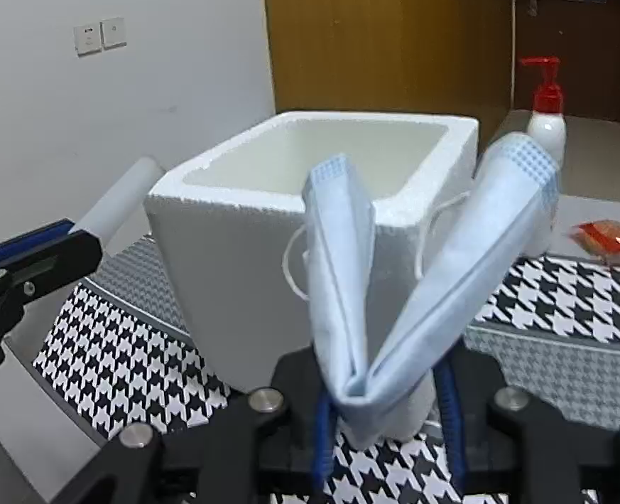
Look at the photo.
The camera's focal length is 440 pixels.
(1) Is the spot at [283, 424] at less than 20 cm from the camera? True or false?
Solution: true
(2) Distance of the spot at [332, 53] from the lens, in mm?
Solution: approx. 1497 mm
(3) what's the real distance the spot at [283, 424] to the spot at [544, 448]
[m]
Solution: approx. 0.049 m
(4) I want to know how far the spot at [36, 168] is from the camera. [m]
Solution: approx. 0.986 m
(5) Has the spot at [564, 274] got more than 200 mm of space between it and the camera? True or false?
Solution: true
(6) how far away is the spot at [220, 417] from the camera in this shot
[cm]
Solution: approx. 8.1 cm
